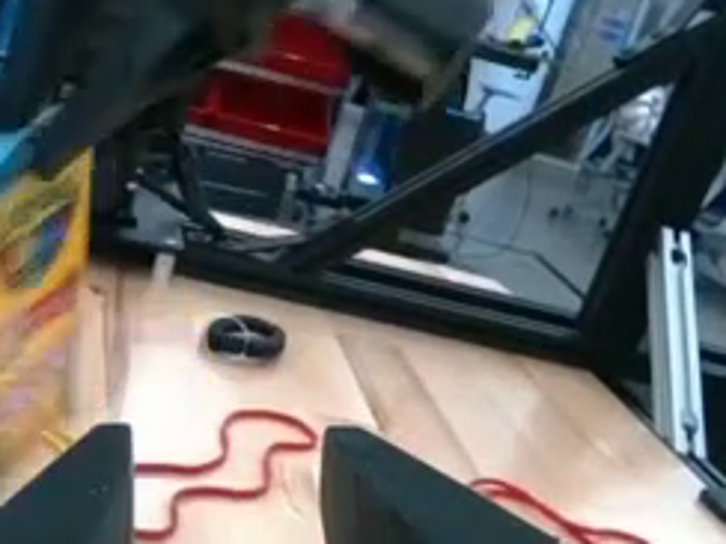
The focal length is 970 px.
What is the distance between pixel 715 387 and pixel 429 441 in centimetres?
29.7

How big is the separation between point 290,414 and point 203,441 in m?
0.066

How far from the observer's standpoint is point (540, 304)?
0.740 metres

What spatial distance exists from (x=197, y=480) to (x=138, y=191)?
31.4 centimetres

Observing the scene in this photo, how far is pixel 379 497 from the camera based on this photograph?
8.7 cm

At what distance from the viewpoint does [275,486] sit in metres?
0.401

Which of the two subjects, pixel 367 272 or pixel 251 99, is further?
pixel 251 99

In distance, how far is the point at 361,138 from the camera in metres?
3.970

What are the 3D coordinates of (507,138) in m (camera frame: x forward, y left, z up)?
(0.644, -0.086, 0.084)

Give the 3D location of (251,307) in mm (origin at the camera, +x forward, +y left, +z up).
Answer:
(603, 71, -22)

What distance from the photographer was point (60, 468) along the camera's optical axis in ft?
0.289

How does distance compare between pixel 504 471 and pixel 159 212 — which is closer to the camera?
pixel 504 471

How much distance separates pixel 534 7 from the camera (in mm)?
3963

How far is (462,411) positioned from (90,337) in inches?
8.30

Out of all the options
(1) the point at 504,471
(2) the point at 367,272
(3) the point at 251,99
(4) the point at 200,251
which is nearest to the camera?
(1) the point at 504,471

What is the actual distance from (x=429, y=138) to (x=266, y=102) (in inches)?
25.88

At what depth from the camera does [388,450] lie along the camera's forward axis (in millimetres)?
97

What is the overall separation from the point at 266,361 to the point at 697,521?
22.6 cm

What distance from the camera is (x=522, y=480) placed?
49.4cm

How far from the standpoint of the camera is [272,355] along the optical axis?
53.1 cm

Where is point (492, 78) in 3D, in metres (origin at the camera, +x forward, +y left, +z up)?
(3.921, -0.467, 0.739)

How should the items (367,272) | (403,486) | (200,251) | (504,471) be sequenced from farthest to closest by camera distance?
(367,272) > (200,251) > (504,471) > (403,486)
